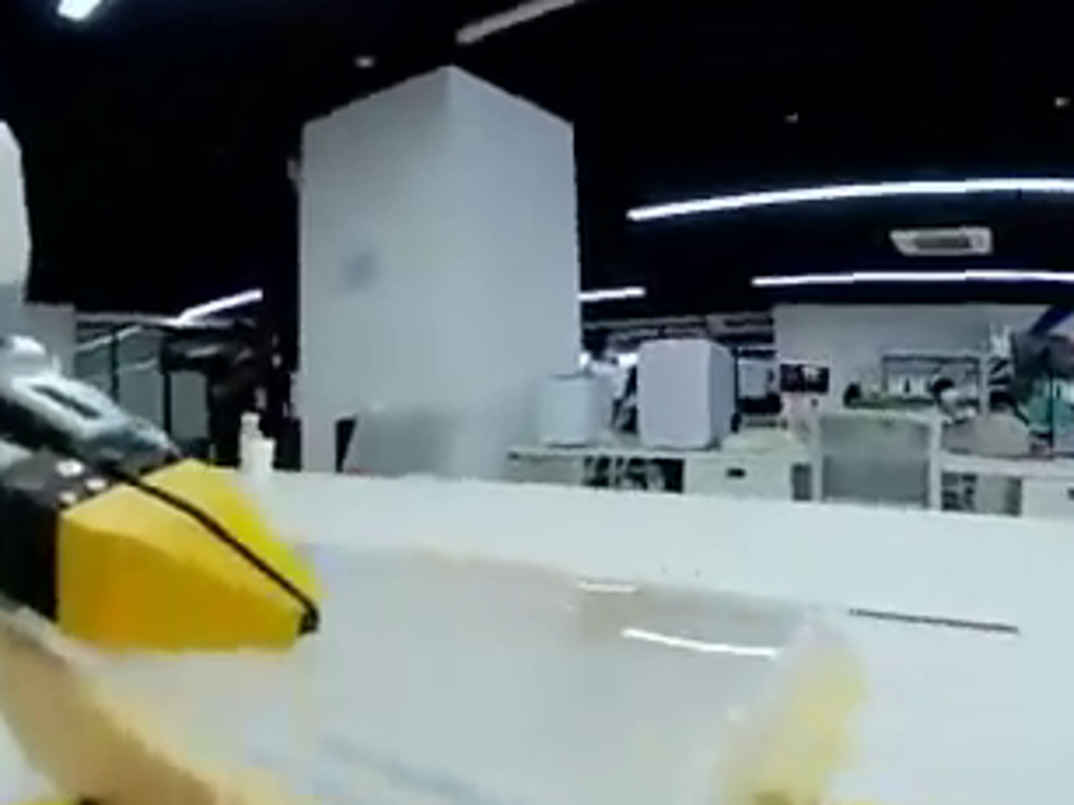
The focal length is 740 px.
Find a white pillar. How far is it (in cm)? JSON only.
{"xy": [425, 278], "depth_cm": 316.1}
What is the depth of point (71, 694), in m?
0.116
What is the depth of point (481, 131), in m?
3.178
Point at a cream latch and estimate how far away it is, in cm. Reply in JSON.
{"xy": [159, 799], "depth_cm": 9.4}
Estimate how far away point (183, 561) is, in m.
0.126
